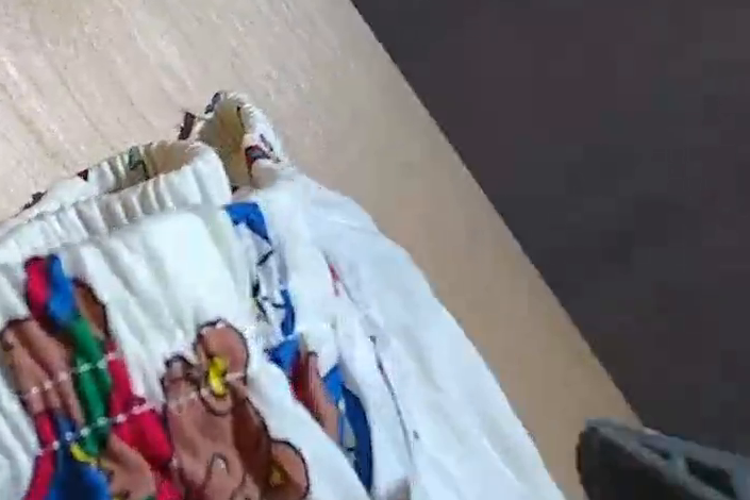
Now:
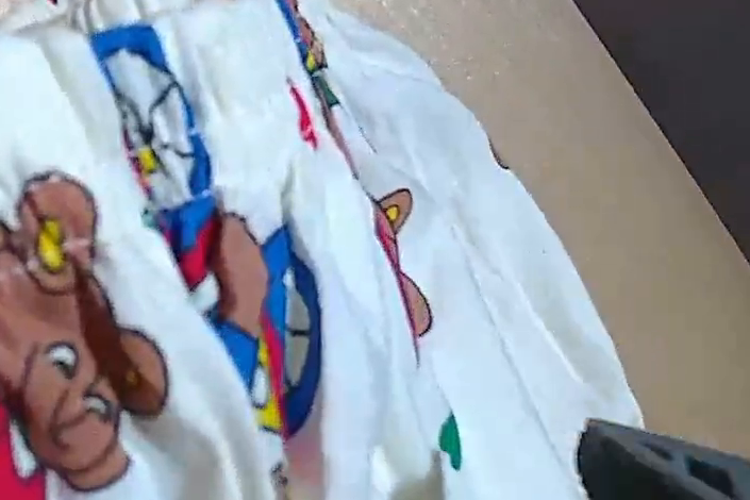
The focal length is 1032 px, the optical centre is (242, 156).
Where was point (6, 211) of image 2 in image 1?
[185, 349]
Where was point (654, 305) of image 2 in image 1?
[544, 415]
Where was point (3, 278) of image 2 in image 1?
[185, 401]
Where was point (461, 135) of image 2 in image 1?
[405, 275]
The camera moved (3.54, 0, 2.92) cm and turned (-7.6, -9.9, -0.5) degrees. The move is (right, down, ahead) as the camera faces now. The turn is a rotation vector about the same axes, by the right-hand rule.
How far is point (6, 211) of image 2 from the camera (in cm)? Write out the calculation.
Match in image 1: (185, 349)
Lens distortion: small
Without the rotation = (185, 349) rotated by (7.6, 9.9, 0.5) degrees = (363, 211)
Disparity in x = 363 - 6 = 357 px
Pixels from centre = 363 - 242 = 121 px
Depth = (focal length * move right - pixels from centre * move ahead) / disparity = (1032 * 3.54 - 121 * 2.92) / 357 = (3653.28 - 353.32) / 357 = 3299.96 / 357 = 9.2 cm
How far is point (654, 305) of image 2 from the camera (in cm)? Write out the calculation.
Match in image 1: (544, 415)
Lens distortion: small
Without the rotation = (544, 415) rotated by (7.6, 9.9, 0.5) degrees = (738, 289)
Disparity in x = 738 - 654 = 84 px
Pixels from centre = 738 - 242 = 496 px
Depth = (focal length * move right - pixels from centre * move ahead) / disparity = (1032 * 3.54 - 496 * 2.92) / 84 = (3653.28 - 1448.32) / 84 = 2204.96 / 84 = 26.2 cm
